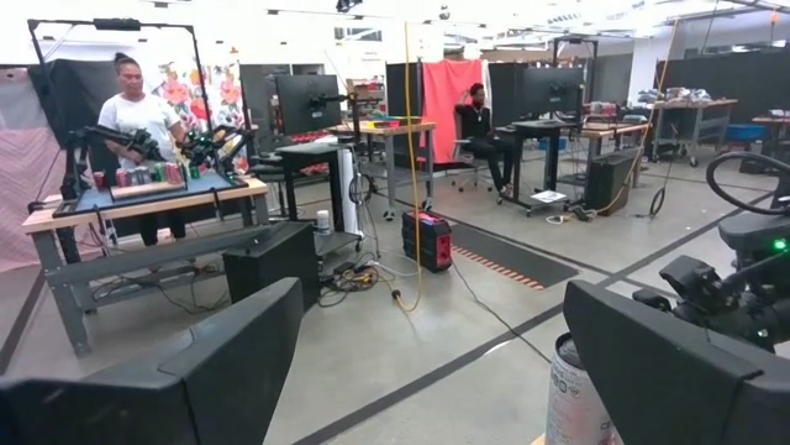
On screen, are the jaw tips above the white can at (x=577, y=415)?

yes

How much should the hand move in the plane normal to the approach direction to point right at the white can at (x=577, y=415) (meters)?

0.141 m to the right; 0.210 m down

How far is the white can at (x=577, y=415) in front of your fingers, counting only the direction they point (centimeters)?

~16.5 cm

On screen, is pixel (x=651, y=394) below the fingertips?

yes

